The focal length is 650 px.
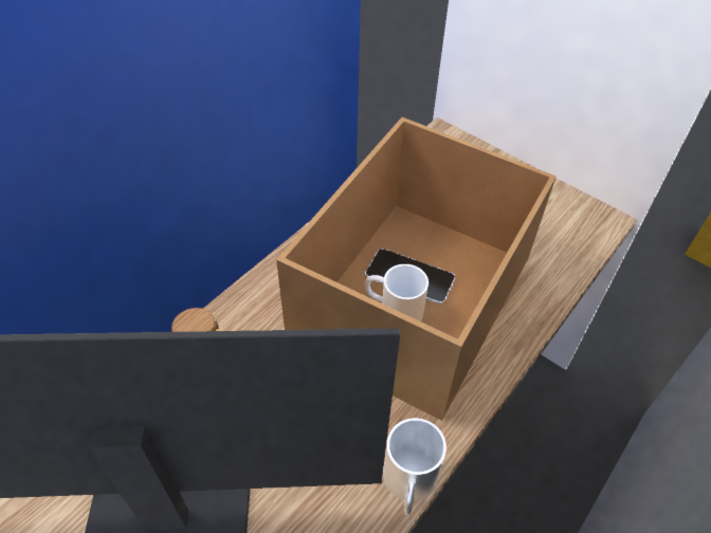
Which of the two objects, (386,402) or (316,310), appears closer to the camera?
(386,402)

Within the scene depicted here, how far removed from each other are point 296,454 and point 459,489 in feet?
2.95

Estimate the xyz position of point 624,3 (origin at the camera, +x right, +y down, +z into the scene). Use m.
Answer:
(0.464, -0.453, 1.095)

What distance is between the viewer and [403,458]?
3.276ft

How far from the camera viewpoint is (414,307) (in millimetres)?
1102

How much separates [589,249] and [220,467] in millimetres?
837

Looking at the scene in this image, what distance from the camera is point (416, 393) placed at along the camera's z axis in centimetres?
102.6

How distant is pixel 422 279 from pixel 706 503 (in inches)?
24.74

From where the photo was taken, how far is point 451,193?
1242 mm

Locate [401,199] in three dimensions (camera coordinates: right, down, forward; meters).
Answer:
(0.095, -0.137, 1.328)

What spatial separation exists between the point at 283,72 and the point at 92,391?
0.94m

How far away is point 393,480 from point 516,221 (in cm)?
53.7

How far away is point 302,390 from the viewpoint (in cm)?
69.0

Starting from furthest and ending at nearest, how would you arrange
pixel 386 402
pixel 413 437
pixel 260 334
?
1. pixel 413 437
2. pixel 386 402
3. pixel 260 334

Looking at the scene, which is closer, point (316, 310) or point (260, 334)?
point (260, 334)

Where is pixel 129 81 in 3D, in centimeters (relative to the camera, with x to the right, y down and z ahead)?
(-38.1, -31.2, 112.9)

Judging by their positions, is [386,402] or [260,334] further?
[386,402]

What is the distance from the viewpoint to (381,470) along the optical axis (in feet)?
2.82

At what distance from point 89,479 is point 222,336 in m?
0.38

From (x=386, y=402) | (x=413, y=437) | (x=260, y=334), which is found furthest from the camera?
(x=413, y=437)

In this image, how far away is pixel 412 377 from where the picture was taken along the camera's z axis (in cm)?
99.7

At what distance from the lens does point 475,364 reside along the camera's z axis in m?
1.11

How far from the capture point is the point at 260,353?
2.072 feet
